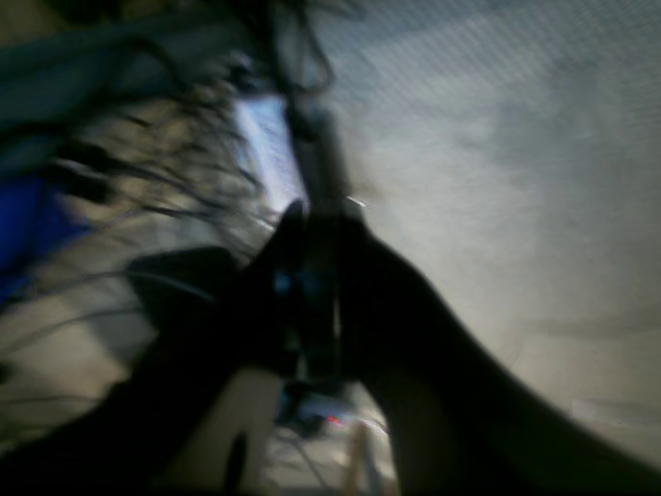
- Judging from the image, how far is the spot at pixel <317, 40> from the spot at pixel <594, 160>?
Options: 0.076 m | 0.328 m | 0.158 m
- 0.158 m
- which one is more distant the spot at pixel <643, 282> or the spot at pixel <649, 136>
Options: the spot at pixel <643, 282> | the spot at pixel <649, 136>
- the spot at pixel <643, 282>
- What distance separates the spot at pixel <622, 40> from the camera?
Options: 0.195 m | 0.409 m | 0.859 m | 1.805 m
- 0.195 m
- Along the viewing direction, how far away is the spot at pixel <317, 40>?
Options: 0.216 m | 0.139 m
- 0.216 m
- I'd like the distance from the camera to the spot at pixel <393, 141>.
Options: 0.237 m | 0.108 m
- 0.237 m
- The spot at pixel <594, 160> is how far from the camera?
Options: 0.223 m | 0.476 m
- 0.223 m
